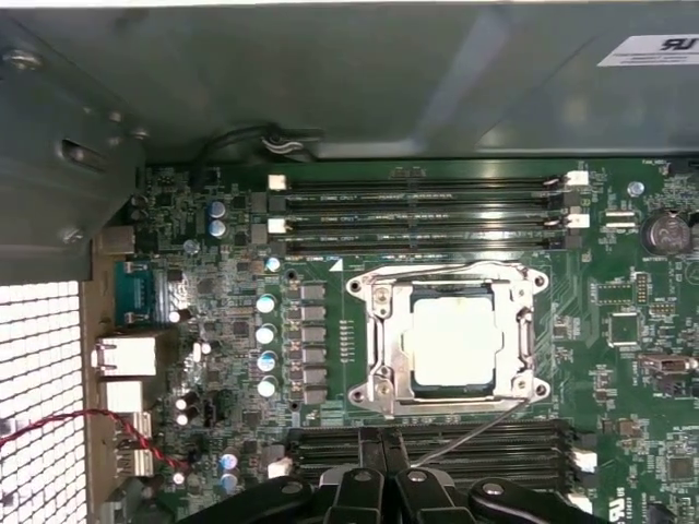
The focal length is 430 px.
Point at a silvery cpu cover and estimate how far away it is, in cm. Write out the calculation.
Location: (384, 329)
Endpoints: (367, 343), (533, 334)
Size in pixels = √((533 - 367)² + (343 - 334)²) = 166 px
Physical size ≈ 8.3 cm
Distance = focal length × physical size / size in pixels = 430 × 8.3 / 166 = 21.5 cm
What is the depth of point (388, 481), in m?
0.11
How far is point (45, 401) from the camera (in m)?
0.16
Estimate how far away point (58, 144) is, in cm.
12.5
